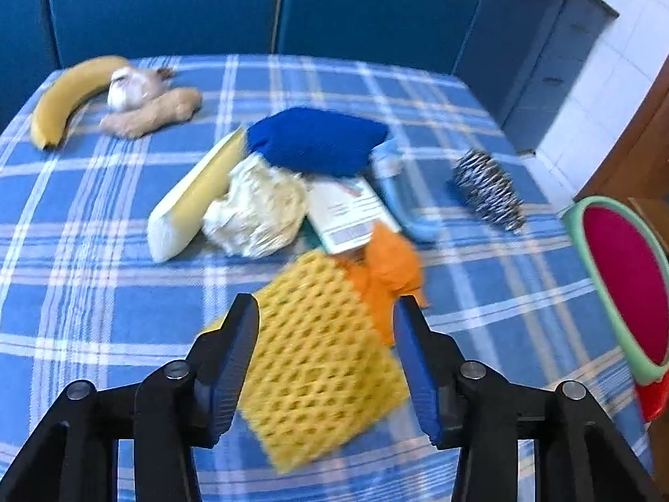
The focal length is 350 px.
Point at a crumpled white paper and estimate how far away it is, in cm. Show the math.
Location: (258, 216)
Edges: (225, 194), (298, 234)
Apparent size = sqrt((298 - 225)^2 + (234 - 194)^2) = 83 px
True size: about 4.4 cm
Depth = focal length * true size / apparent size = 350 * 4.4 / 83 = 18.6 cm
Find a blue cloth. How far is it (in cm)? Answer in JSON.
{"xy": [317, 139], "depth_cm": 21.1}
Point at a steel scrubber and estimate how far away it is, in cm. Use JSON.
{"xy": [490, 187], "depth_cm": 24.2}
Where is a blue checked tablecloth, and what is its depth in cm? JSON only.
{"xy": [55, 278], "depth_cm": 16.5}
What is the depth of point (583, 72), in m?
1.05
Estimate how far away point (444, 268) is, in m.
0.22
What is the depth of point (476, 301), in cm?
21.0
